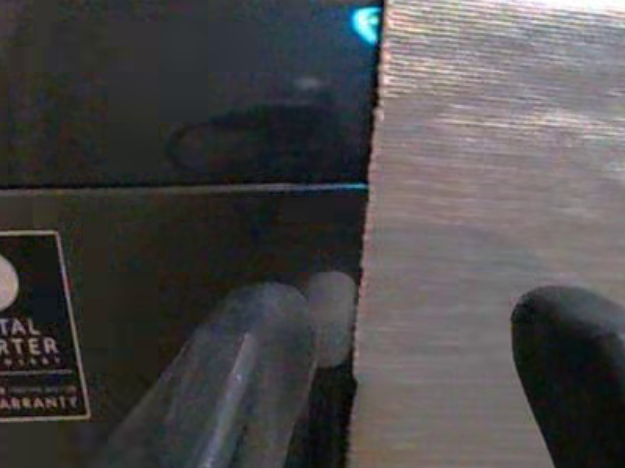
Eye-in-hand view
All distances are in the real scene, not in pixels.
The Euclidean distance from pixel (271, 97) to pixel (390, 342) measures eighty-six millimetres.
The real-world distance between pixel (588, 313) and pixel (437, 124) is approximately one hundred seventeen millimetres.
distance from pixel (323, 259) to pixel (71, 212) is roughly seventy-six millimetres
